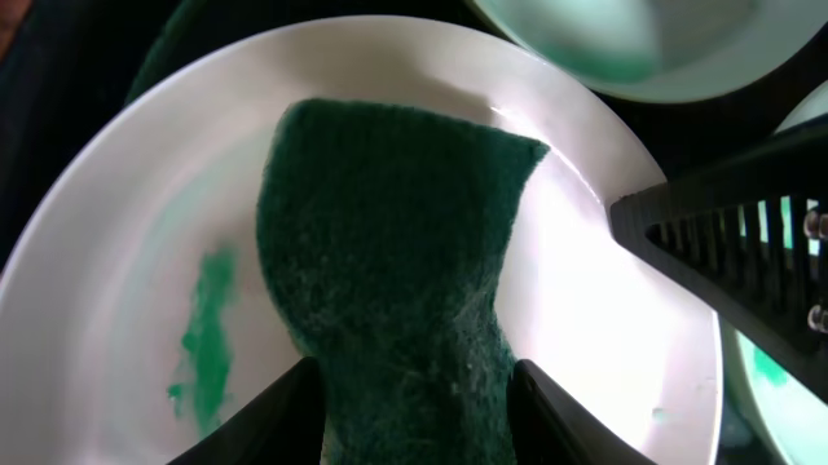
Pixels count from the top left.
hand lined up w/ the dark green sponge to within 0.02 metres? nope
hand lined up w/ the white plate near (150,199) to within 0.03 metres? nope
Is the white plate near (150,199) beyond where the jaws end up after a 0.05 metres advance along their pointing direction? nope
